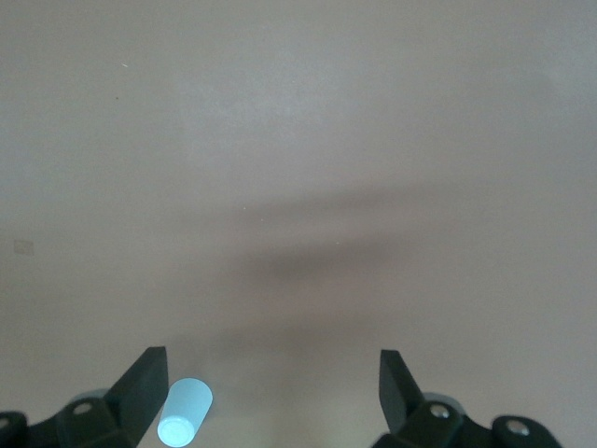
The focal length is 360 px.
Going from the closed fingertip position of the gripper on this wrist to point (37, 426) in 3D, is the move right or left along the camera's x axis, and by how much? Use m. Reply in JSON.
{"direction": "left", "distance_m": 0.066}

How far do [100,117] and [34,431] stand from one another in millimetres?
523

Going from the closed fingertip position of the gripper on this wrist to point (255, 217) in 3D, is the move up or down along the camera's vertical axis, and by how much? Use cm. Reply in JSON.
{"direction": "up", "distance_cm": 7.1}

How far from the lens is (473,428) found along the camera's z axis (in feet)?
0.347

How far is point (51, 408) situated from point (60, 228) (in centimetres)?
32.9

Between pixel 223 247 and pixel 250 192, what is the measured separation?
0.322ft

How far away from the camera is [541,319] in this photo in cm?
60.7

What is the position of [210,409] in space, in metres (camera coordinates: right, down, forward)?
(-0.160, 0.324, 0.633)

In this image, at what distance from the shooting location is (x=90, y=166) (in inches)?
21.21

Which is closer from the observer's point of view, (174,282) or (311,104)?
(311,104)

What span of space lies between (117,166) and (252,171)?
203 millimetres

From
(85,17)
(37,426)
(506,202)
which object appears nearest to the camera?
(37,426)

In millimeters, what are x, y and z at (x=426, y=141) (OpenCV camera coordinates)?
(189, -126, 540)

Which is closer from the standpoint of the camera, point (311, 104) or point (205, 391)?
point (311, 104)

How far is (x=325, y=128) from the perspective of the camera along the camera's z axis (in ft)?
1.750

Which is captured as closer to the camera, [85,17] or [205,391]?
[85,17]

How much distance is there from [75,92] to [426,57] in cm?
50.9

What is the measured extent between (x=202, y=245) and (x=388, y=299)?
1.025 ft

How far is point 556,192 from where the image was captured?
0.561 meters

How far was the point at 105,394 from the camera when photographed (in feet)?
0.410

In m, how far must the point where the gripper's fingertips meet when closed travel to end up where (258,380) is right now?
0.507

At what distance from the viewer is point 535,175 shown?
0.554m

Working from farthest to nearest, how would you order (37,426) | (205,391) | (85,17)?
(205,391)
(85,17)
(37,426)

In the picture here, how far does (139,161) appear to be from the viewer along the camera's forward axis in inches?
21.20

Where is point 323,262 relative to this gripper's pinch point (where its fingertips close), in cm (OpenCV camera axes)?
(4.6, 0.0, 41.4)

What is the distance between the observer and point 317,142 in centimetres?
53.7

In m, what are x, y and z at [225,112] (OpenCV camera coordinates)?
(-0.110, -0.165, 0.526)
